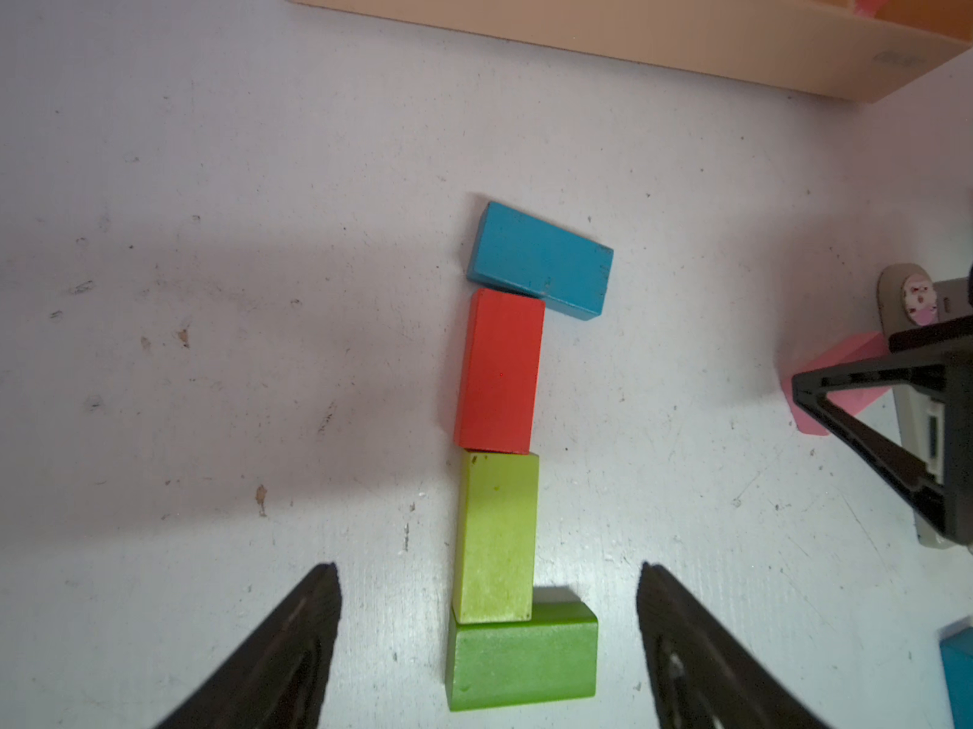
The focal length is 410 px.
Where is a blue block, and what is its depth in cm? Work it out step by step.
Location: (541, 259)
Opposite edges: (475, 239), (607, 284)
Apparent span = sqrt((607 - 475)^2 + (284 - 239)^2) = 139 px
True span: about 5.9 cm
Distance from the camera = focal length * true span / apparent span = 410 * 5.9 / 139 = 17.4 cm
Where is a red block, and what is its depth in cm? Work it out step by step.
Location: (498, 373)
Opposite edges: (490, 451), (509, 294)
Apparent span = sqrt((509 - 490)^2 + (451 - 294)^2) = 158 px
True span: about 5.9 cm
Distance from the camera = focal length * true span / apparent span = 410 * 5.9 / 158 = 15.3 cm
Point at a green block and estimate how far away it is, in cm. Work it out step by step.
Location: (521, 655)
Opposite edges: (447, 662), (597, 646)
Apparent span = sqrt((597 - 447)^2 + (662 - 646)^2) = 151 px
True span: about 6.0 cm
Distance from the camera = focal length * true span / apparent span = 410 * 6.0 / 151 = 16.3 cm
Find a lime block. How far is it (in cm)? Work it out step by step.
Location: (496, 536)
Opposite edges: (457, 537), (536, 541)
Apparent span = sqrt((536 - 457)^2 + (541 - 537)^2) = 79 px
True span: about 3.1 cm
Distance from the camera = focal length * true span / apparent span = 410 * 3.1 / 79 = 16.1 cm
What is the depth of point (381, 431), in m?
0.16
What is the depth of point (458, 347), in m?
0.17
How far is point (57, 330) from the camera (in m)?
0.14
